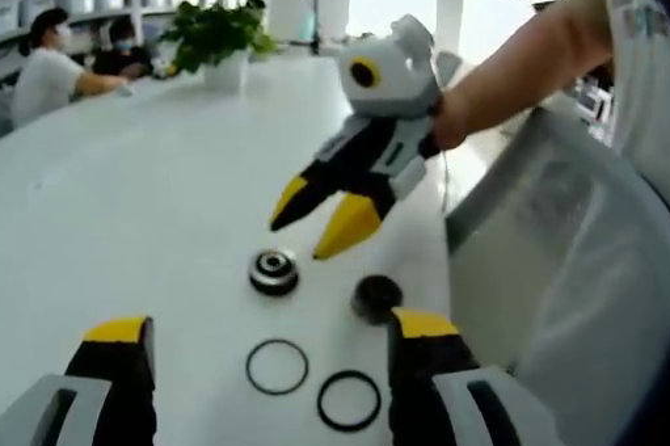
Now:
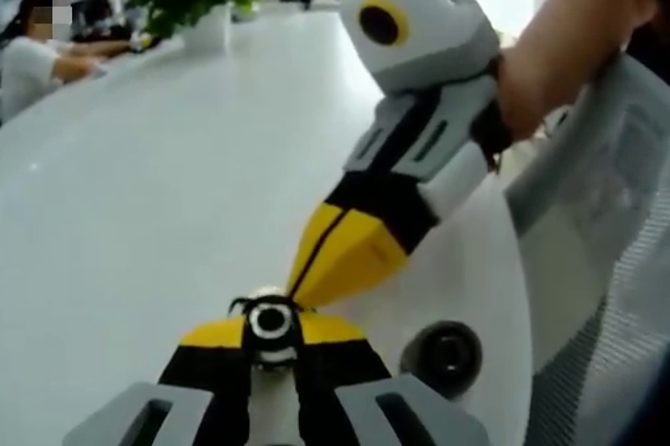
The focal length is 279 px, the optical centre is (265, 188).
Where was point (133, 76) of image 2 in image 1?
[158, 102]
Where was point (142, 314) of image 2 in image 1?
[187, 265]
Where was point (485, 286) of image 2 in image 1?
[415, 268]
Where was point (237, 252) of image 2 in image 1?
[252, 234]
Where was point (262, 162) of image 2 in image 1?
[270, 183]
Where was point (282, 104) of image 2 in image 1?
[286, 144]
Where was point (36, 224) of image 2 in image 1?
[88, 207]
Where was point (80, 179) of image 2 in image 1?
[126, 179]
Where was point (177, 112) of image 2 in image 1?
[204, 140]
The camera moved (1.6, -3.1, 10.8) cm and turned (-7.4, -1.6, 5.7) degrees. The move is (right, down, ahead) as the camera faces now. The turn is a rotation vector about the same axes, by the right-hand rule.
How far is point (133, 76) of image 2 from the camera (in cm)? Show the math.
In image 1: (158, 102)
Lens distortion: too large to triangulate
Estimated depth ≈ 61.5 cm
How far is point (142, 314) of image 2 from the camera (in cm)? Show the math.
In image 1: (187, 265)
Lens distortion: too large to triangulate
Estimated depth ≈ 14.7 cm
